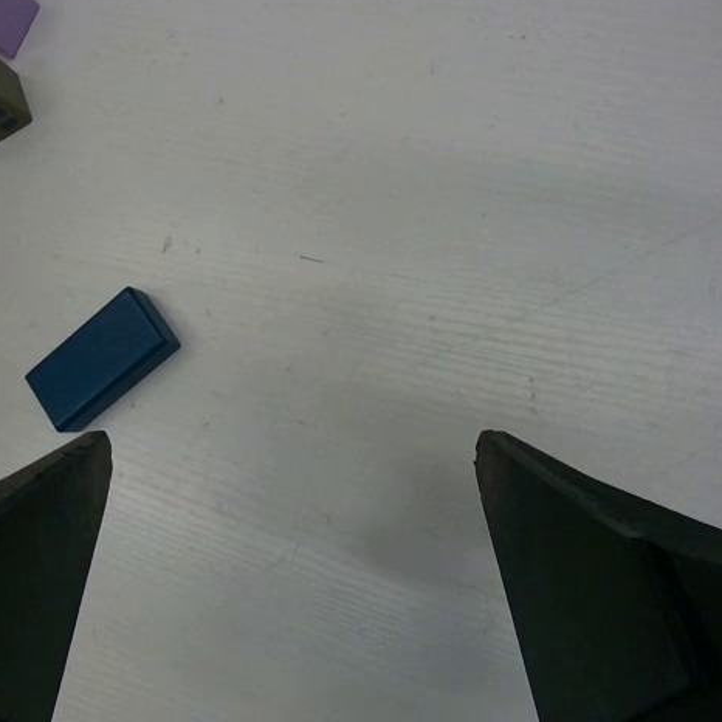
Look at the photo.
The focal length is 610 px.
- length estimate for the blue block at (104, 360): 6 centimetres
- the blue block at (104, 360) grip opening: 3 centimetres
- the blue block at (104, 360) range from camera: 24 centimetres
